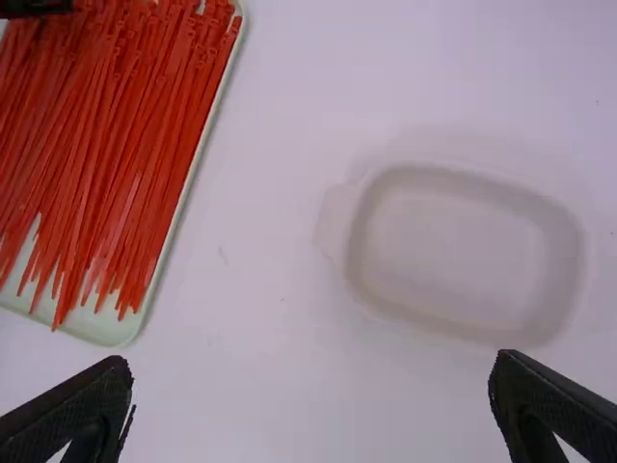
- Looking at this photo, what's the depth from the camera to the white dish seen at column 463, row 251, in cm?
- ~34 cm
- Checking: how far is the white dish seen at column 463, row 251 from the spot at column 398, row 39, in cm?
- ~22 cm
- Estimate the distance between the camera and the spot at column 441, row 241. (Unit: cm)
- ~34 cm
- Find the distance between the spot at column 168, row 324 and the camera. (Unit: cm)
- ~36 cm
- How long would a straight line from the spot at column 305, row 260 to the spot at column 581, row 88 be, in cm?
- ~30 cm
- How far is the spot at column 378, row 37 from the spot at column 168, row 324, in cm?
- ~35 cm
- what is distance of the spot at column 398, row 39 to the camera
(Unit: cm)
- ~37 cm
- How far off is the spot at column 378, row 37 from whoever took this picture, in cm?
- ~37 cm
